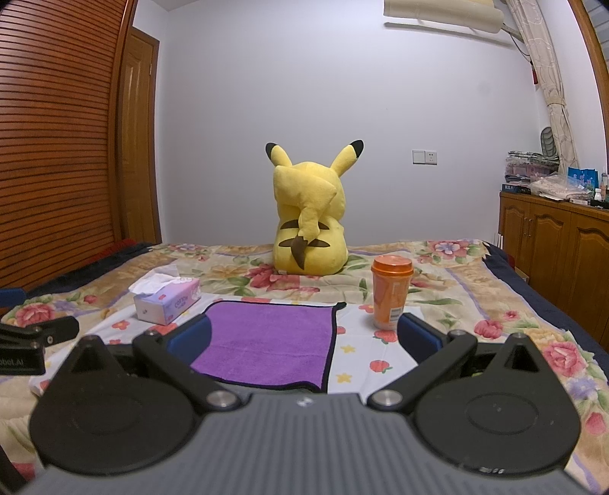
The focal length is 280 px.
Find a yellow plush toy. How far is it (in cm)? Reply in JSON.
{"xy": [309, 195], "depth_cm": 80.6}
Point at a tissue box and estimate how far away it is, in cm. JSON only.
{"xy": [159, 308], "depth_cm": 52.1}
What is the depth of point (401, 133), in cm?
165.9
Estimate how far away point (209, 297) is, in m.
0.69
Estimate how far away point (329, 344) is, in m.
0.47
